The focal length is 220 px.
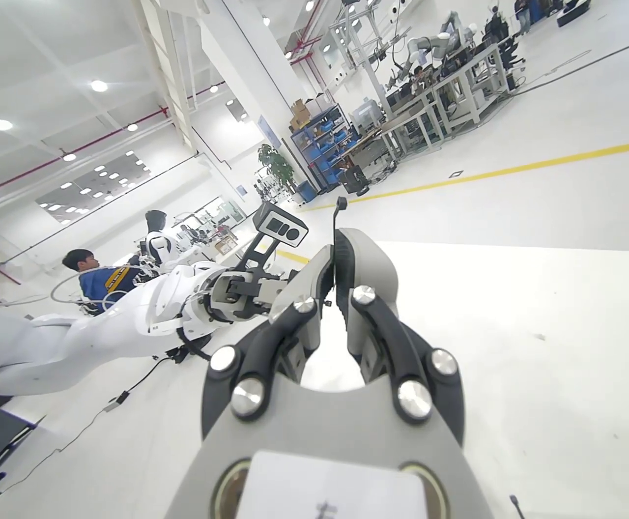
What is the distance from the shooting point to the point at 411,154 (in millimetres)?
3868

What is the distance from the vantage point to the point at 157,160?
20.780ft

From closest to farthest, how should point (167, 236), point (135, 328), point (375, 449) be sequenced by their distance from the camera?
1. point (375, 449)
2. point (135, 328)
3. point (167, 236)

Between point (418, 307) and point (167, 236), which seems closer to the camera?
point (418, 307)

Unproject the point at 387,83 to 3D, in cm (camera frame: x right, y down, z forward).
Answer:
(93.8, -276.5, 378.7)

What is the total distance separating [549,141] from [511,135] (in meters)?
0.557

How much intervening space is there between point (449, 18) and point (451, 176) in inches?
97.60

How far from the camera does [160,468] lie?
140.5 centimetres

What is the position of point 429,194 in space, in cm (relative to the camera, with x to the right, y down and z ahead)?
(102.0, -50.9, 231.9)

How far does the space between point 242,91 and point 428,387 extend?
579.7 centimetres

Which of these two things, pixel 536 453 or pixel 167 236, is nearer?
pixel 536 453

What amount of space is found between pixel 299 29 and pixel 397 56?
3.947 meters

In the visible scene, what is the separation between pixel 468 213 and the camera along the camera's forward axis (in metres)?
1.702

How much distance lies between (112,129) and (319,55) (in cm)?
581.4

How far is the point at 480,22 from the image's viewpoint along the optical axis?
4173mm

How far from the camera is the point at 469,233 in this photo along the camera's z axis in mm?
1513

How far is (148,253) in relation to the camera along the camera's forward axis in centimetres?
235.2

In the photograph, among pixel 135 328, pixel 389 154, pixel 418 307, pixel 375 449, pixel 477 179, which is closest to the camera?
pixel 375 449

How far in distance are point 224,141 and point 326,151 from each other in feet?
12.274

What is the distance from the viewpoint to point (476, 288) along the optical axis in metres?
0.398

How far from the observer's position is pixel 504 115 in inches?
112.27

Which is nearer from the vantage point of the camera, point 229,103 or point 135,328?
point 135,328

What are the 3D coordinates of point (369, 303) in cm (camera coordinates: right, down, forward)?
(1.4, 2.3, 8.2)
